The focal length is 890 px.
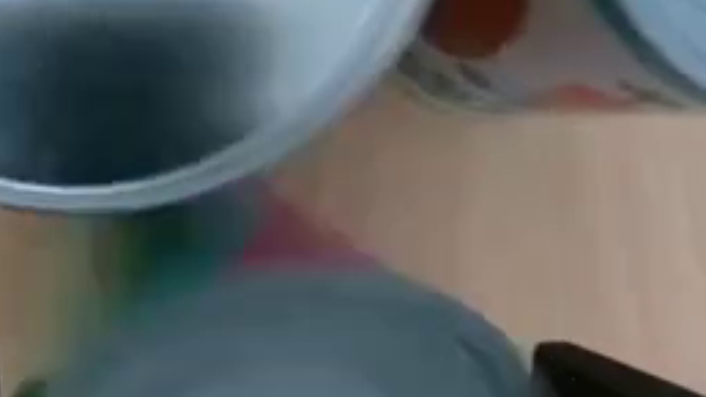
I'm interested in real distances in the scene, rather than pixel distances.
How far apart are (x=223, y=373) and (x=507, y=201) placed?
135 mm

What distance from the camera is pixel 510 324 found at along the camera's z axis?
0.232 meters

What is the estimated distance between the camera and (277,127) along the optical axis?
80 mm

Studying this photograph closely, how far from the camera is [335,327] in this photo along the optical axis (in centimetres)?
11.0

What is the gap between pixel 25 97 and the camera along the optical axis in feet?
0.242

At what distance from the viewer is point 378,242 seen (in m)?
0.218

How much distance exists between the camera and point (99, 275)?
21.7 cm

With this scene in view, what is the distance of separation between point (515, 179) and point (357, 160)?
1.63 inches

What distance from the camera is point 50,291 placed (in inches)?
8.49

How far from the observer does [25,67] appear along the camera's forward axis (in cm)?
7.3

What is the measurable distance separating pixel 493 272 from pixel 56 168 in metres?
0.166

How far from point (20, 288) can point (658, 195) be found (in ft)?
0.537

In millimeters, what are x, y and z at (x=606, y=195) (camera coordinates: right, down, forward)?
(62, 0, 237)

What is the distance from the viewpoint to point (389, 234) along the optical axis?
0.219m

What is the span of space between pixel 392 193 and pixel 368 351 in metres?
0.109

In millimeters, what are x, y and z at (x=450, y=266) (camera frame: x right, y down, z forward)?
(23, 17, 225)

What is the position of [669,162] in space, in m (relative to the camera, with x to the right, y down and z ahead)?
(0.078, -0.009, 0.241)
